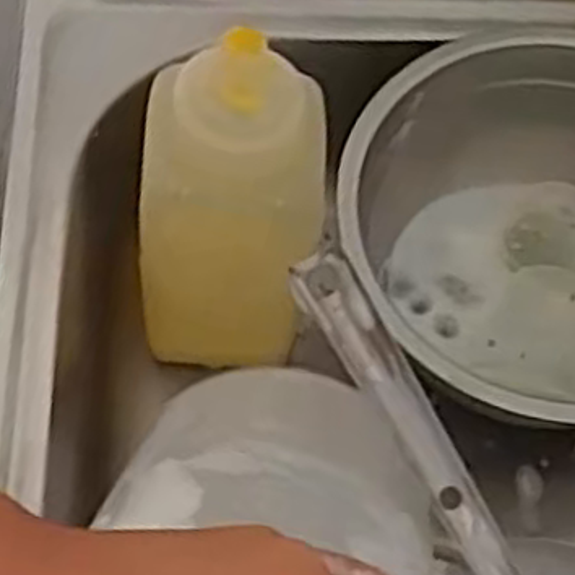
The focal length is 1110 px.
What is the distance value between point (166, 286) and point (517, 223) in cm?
20.9

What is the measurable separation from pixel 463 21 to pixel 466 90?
40 millimetres

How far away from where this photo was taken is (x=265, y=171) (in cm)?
45.8

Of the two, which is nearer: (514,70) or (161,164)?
(161,164)

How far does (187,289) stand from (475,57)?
0.201 meters

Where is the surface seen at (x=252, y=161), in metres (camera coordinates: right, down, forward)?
(-0.014, -0.051, 0.456)

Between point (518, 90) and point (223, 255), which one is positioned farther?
point (518, 90)

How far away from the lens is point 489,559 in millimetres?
422

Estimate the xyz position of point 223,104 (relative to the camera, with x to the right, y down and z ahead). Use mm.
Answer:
(-25, -72, 447)

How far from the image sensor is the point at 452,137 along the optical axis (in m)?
0.625

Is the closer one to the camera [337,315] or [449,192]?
[337,315]

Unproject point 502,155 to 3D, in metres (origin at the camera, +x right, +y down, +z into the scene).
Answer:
(0.119, -0.073, 0.621)

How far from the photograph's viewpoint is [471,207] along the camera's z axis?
626 millimetres

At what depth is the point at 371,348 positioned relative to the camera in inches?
17.10

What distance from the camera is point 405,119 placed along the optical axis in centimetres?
57.5

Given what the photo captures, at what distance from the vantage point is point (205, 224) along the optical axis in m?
0.477

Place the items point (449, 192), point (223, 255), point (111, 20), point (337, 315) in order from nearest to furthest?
1. point (337, 315)
2. point (223, 255)
3. point (111, 20)
4. point (449, 192)

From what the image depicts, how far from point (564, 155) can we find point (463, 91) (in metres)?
0.065

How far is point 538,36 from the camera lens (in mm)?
583

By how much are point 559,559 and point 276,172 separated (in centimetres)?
25.3

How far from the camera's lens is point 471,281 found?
603 millimetres

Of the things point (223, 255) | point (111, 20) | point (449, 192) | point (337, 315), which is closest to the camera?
point (337, 315)

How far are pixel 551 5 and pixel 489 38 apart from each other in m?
0.037
